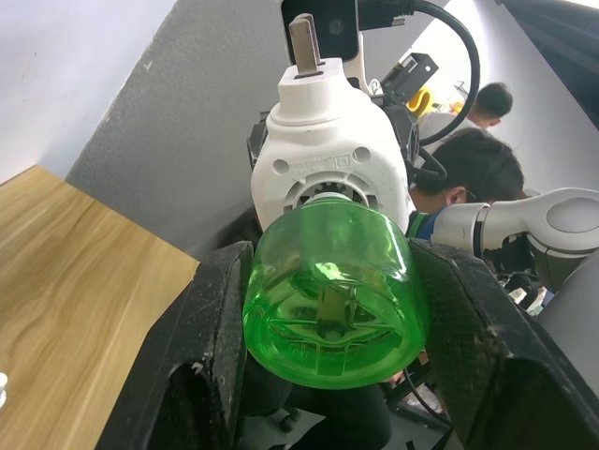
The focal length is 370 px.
How much distance separates the camera from the surface at (329,284)?
A) 12.8 cm B) 20.2 cm C) 8.0 cm
Answer: C
how far away is the surface at (574,271) from the camera in this shot
A) 44.0 cm B) 27.3 cm C) 71.1 cm D) 114.8 cm
Answer: B
Tell me the distance from the viewpoint to the surface at (304,151).
A) 11.9 cm B) 23.6 cm
Answer: A
